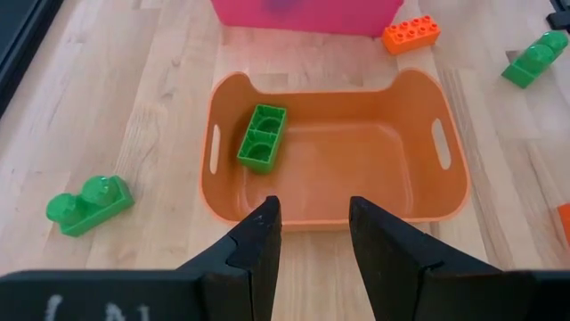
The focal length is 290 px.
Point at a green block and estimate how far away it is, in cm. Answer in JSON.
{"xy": [263, 138], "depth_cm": 28.0}
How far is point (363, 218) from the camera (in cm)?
8.8
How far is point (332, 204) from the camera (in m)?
0.284
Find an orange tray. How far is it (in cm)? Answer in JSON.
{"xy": [329, 152], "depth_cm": 30.9}
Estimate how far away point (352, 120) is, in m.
0.317
